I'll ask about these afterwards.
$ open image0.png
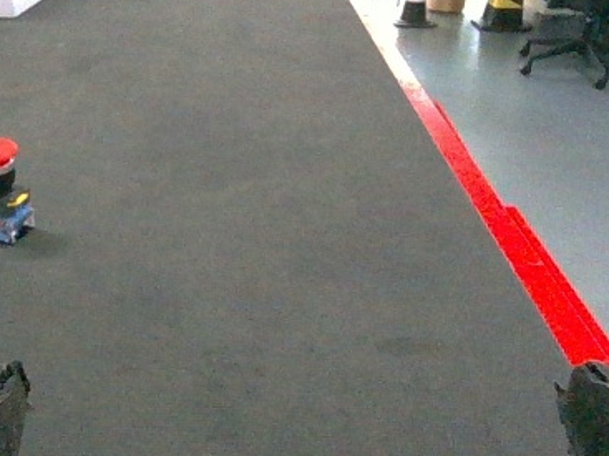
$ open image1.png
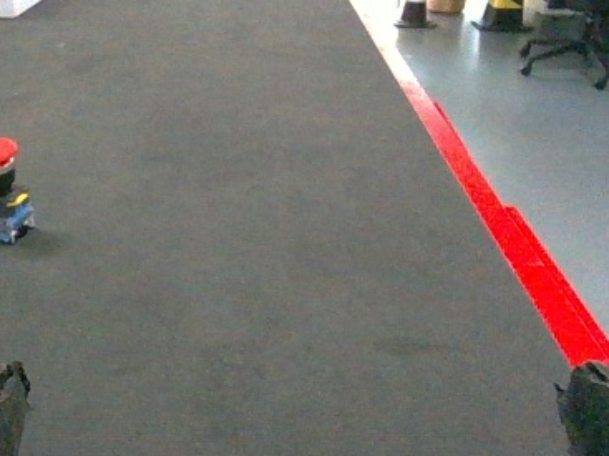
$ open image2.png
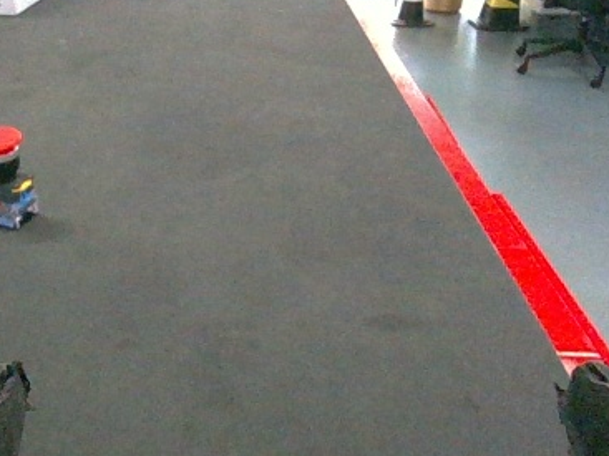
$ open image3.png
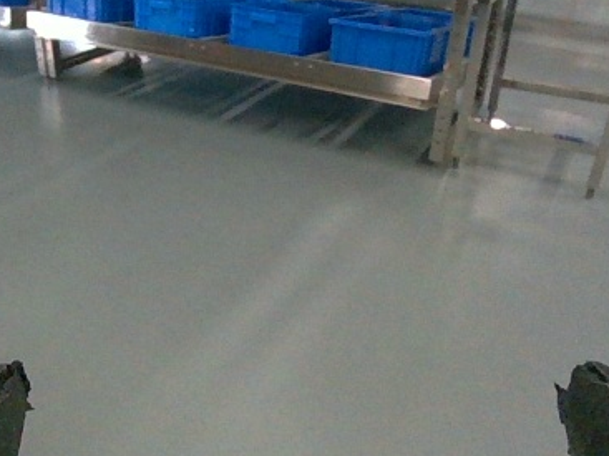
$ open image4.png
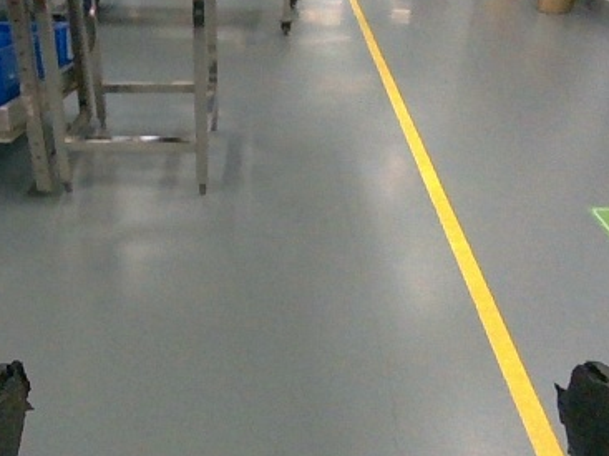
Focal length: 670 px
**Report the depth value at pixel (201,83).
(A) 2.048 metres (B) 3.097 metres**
A

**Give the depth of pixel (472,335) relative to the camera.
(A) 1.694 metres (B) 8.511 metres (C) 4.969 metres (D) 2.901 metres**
A

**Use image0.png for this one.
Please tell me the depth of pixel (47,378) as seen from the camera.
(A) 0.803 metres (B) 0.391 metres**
B

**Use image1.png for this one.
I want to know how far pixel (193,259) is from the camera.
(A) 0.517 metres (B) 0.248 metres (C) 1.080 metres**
A

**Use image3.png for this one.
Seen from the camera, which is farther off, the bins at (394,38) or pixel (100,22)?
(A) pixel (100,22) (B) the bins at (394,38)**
A

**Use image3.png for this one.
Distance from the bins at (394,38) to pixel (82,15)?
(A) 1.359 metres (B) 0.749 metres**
A

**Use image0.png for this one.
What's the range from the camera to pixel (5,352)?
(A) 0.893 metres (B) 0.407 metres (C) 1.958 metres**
B

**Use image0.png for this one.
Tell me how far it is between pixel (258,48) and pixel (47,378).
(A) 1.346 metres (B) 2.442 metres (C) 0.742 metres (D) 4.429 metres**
C

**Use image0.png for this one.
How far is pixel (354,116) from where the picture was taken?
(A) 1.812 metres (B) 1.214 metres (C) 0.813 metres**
C

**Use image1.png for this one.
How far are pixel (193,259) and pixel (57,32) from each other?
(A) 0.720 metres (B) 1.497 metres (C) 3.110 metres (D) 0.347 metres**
A

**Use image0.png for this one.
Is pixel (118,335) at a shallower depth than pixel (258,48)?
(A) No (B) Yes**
B

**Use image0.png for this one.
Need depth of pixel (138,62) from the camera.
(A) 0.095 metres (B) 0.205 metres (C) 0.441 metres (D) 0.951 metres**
D

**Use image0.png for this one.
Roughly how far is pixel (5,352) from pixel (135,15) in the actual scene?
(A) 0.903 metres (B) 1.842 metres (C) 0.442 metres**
A

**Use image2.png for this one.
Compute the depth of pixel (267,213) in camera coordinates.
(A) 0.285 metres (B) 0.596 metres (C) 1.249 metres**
B

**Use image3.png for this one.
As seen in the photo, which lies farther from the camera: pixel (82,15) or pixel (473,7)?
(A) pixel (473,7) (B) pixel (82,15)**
B

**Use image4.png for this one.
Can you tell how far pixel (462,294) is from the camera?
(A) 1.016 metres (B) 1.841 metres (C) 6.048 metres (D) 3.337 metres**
B

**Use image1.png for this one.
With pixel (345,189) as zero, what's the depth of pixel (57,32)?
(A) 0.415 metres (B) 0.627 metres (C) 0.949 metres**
A

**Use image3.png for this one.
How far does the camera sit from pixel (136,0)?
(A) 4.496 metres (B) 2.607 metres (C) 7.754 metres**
B

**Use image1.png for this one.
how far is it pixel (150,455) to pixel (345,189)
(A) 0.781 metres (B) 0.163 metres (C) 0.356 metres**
C

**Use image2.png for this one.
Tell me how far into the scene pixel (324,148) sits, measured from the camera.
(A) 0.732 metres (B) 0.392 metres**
A

